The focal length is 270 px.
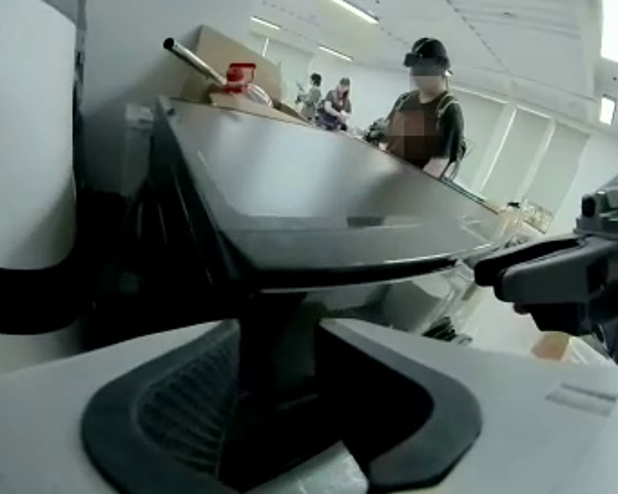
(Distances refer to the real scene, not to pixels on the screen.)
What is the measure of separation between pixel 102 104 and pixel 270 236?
1531 mm

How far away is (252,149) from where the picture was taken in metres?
0.308

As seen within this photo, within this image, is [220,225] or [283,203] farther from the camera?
[283,203]

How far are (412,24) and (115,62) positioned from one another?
181.72 inches

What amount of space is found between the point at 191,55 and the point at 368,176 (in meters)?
0.670

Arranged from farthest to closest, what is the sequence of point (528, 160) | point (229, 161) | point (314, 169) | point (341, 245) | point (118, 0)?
point (528, 160)
point (118, 0)
point (314, 169)
point (229, 161)
point (341, 245)

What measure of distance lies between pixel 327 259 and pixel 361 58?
695.2 centimetres

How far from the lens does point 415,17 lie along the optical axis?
10.359 ft

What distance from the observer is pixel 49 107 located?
180mm

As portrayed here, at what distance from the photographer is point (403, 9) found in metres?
3.040

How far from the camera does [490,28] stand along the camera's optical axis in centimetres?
263.2

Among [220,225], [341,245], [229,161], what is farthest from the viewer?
[229,161]

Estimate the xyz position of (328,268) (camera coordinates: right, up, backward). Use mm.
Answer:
(11, -12, -159)

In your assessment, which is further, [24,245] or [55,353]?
[55,353]

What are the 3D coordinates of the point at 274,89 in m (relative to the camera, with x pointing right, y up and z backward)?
(-0.188, 0.910, -1.405)

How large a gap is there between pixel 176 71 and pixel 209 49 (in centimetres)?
22.8

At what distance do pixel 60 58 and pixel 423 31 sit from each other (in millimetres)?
5364

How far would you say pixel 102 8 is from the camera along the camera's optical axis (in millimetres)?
742

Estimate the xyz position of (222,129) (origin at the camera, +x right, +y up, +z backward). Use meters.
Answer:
(-0.124, 0.167, -0.353)

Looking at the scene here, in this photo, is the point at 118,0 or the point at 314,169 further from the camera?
the point at 118,0

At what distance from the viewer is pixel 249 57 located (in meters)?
1.264

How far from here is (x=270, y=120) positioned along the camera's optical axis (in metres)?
0.579

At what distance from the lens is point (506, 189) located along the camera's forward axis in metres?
5.190
